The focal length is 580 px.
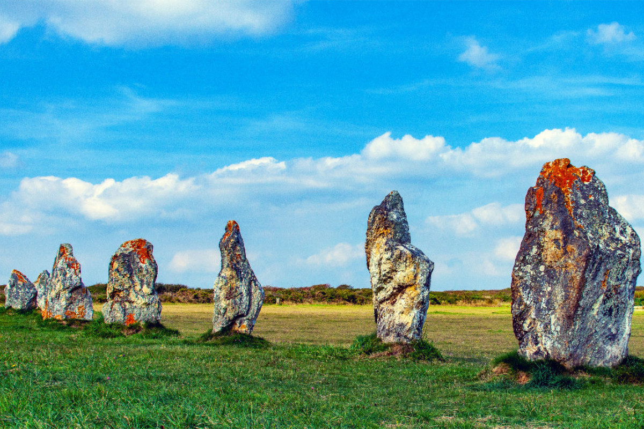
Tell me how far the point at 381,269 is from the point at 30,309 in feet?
95.6

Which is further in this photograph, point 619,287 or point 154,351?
point 154,351

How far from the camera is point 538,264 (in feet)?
41.7

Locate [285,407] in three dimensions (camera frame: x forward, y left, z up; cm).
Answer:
(898, 56, -298)

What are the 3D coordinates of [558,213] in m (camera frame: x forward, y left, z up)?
(12.84, -5.22, 0.03)

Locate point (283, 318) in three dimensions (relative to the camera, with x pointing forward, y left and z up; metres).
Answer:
(37.91, 2.50, -6.77)

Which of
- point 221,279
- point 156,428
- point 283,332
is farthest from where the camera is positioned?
point 283,332

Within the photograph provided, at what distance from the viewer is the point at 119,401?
27.9 ft

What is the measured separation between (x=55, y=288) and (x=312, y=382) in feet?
72.3

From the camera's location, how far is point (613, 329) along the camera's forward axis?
40.9 ft

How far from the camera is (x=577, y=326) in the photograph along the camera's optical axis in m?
12.3

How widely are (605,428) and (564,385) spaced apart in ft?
12.1

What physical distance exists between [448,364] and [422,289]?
2.59 m

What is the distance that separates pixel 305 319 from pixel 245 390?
26.2 meters

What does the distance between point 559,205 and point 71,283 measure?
24733 mm

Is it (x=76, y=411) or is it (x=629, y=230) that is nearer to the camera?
(x=76, y=411)

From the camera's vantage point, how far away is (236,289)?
21.4 metres

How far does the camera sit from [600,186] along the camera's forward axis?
13172 mm

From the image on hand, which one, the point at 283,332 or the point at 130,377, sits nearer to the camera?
the point at 130,377

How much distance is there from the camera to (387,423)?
28.0ft

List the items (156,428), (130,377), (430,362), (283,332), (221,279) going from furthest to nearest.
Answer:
(283,332) → (221,279) → (430,362) → (130,377) → (156,428)

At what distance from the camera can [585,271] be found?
1217cm

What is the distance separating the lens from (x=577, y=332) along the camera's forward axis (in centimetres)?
1226
